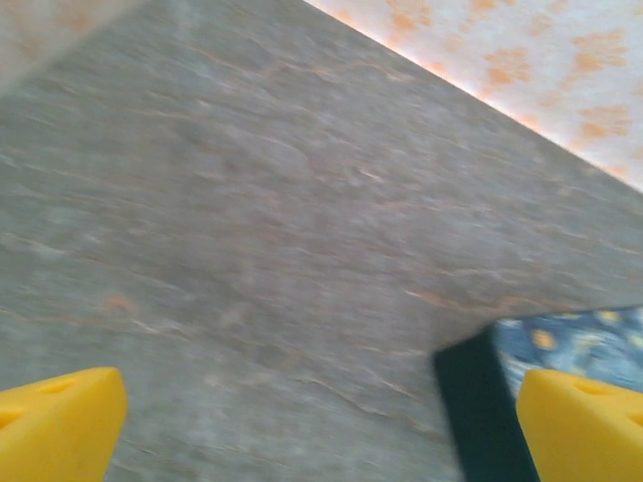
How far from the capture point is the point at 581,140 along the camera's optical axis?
515 millimetres

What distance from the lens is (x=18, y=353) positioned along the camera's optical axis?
0.23 meters

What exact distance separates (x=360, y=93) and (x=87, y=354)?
0.36 metres

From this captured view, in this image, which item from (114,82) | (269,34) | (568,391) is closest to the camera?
(568,391)

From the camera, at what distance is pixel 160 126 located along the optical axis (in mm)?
337

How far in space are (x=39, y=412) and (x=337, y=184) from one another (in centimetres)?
31.3

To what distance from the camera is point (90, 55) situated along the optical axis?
35.2 cm

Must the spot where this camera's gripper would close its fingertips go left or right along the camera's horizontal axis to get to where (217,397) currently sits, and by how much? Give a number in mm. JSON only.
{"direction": "left", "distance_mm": 64}

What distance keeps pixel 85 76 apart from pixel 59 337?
22.9cm

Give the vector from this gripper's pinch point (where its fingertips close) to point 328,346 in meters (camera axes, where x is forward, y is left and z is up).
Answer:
(0.192, -0.007, -0.041)

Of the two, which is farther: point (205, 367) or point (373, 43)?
point (373, 43)

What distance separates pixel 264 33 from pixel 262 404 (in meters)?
0.39

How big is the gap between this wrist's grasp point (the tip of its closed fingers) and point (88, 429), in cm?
5.0

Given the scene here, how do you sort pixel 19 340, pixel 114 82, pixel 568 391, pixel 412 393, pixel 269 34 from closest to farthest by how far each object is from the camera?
pixel 568 391 → pixel 19 340 → pixel 412 393 → pixel 114 82 → pixel 269 34

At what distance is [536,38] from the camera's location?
0.46 meters

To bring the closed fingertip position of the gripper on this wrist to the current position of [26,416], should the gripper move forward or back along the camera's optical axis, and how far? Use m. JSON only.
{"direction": "back", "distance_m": 0.025}

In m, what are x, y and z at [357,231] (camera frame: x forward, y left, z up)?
(0.344, -0.035, 0.009)

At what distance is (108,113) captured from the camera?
0.33 meters

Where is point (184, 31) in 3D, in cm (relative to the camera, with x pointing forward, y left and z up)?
(40.3, 13.6, 21.6)

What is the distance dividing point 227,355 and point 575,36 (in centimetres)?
50.0

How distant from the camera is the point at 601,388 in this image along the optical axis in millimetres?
80

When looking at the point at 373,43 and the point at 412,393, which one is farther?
the point at 373,43

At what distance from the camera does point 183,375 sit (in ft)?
0.82

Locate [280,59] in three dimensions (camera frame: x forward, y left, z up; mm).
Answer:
(426, 39, 197)

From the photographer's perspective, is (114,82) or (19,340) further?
(114,82)

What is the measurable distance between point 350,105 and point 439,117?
0.11 meters

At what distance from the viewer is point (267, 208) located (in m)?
0.33
